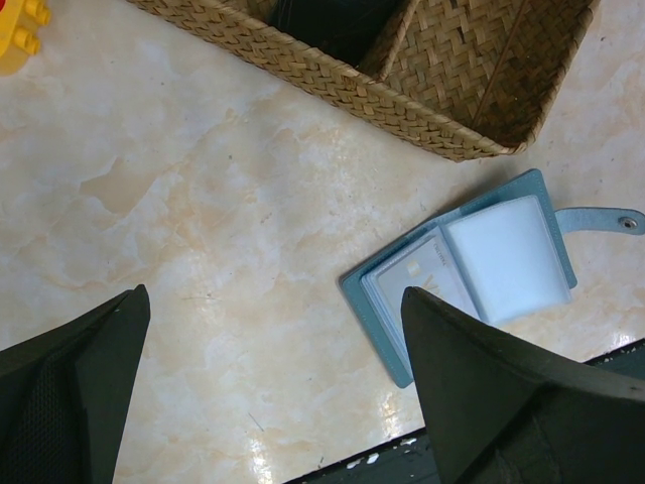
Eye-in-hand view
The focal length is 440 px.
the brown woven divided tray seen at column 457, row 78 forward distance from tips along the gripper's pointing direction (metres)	0.191
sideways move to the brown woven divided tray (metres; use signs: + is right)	0.123
